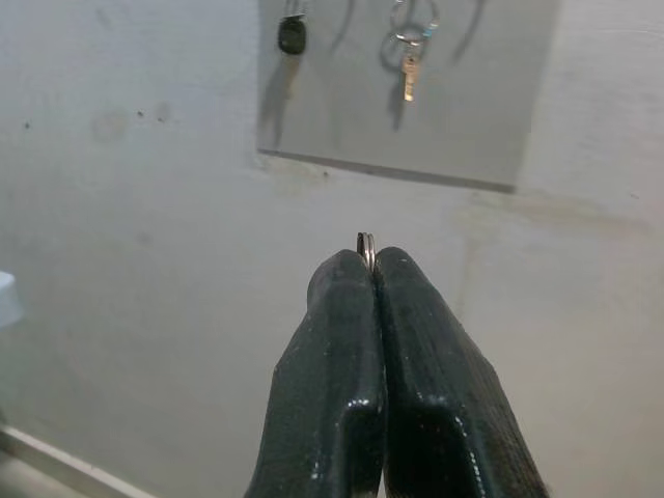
depth of the ringed key seen at (411, 66) (m):
0.404
depth of the dark-headed key seen at (292, 36) (m):
0.425
depth of pixel (317, 186) (m):
0.490
depth of pixel (436, 154) (m):
0.423
